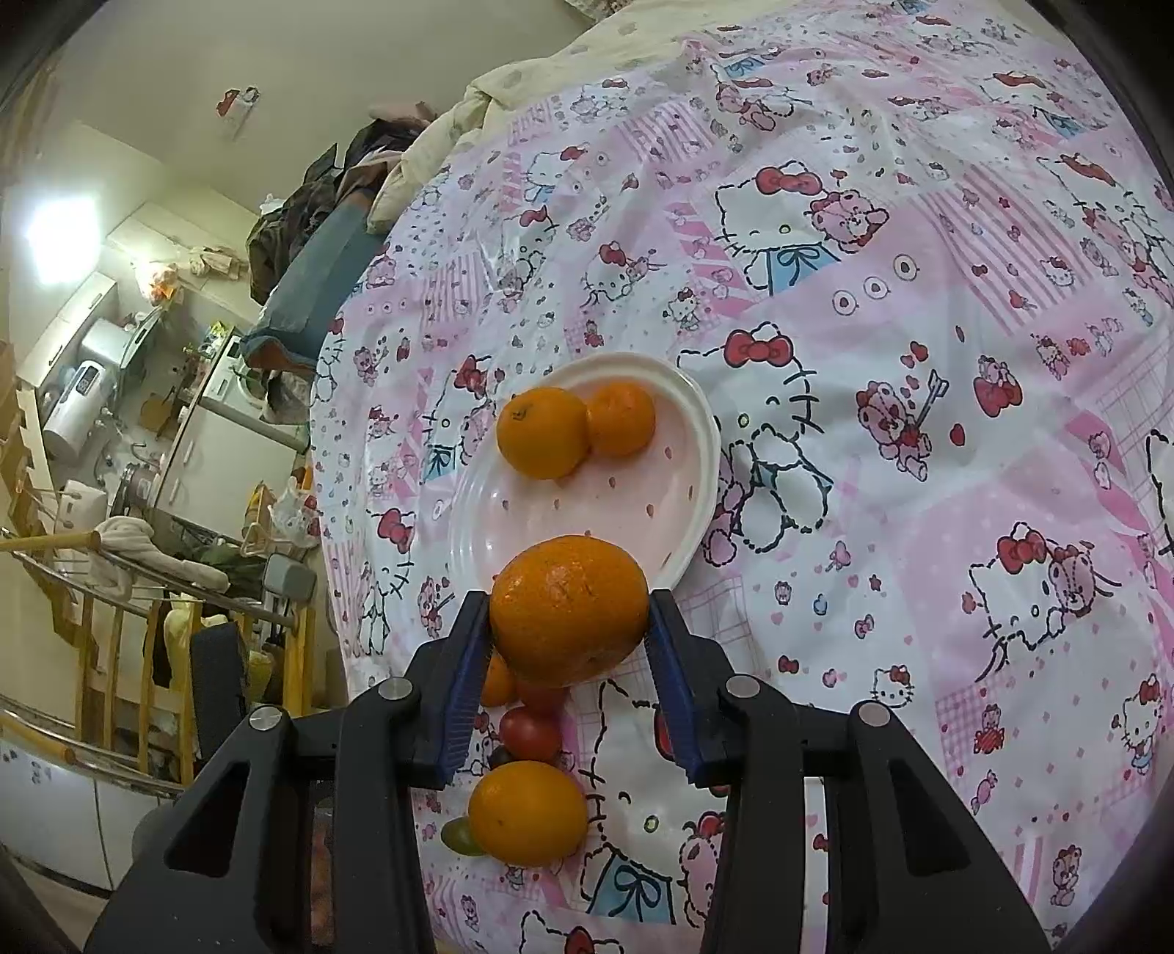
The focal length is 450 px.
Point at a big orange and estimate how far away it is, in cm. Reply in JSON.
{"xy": [569, 604], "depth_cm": 10.3}
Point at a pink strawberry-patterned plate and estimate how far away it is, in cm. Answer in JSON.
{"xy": [650, 505], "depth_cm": 25.7}
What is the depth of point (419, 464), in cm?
41.4
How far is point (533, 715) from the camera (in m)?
0.237
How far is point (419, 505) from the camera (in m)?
0.382
